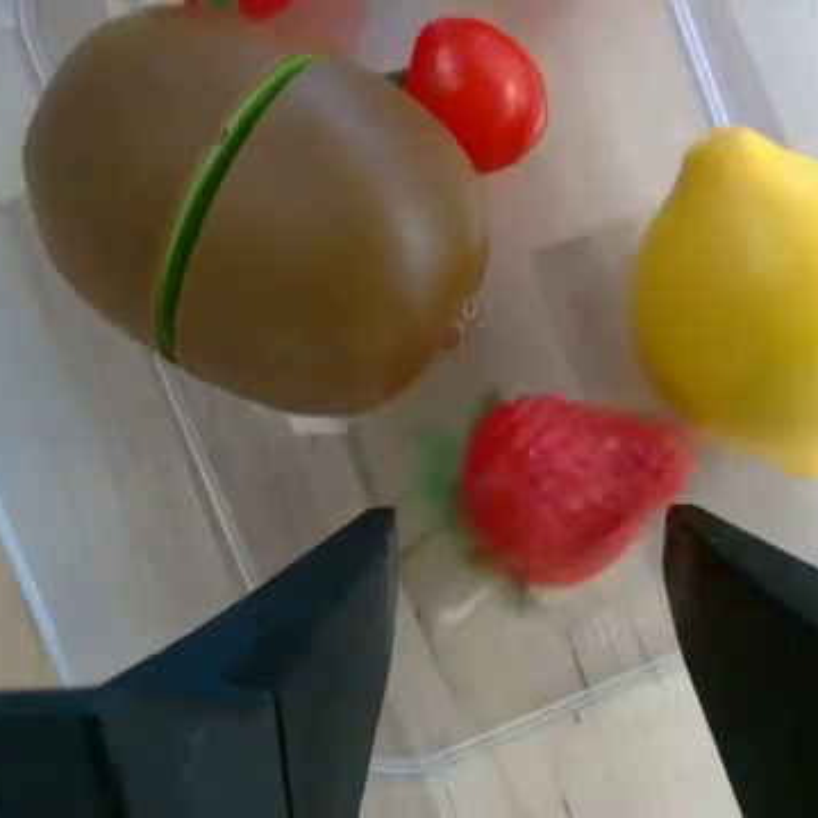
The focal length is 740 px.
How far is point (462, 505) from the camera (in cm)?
14.6
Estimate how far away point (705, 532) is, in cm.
9.5
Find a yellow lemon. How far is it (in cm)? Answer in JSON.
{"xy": [775, 296], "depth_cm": 10.6}
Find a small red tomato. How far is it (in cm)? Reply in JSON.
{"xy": [478, 92], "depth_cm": 11.9}
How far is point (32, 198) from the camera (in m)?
0.10
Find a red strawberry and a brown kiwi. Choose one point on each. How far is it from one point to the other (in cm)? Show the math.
Red strawberry: at (566, 485), depth ≈ 12.6 cm
Brown kiwi: at (257, 205), depth ≈ 9.3 cm
Difference across the image ≈ 5.8 cm
Depth difference = 12.6 - 9.3 = 3.3 cm
Distance = √(difference across the image² + depth difference²) = √(5.8² + 3.3²) = 6.7 cm
